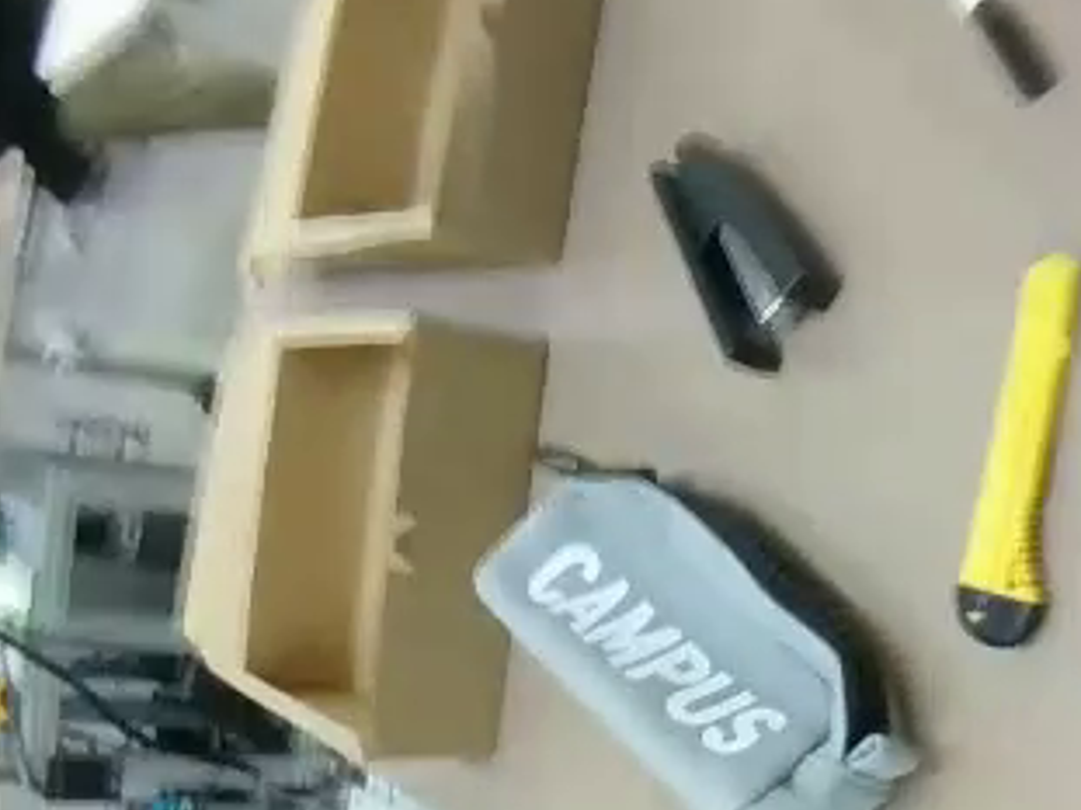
**Question:** Of right or left, which half of the picture contains the stapler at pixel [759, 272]?
**Answer:** Right

**Question:** If a grasp were aimed at the exact centre of this view, on which side of the gripper would the stapler be, left or right?
**Answer:** Right

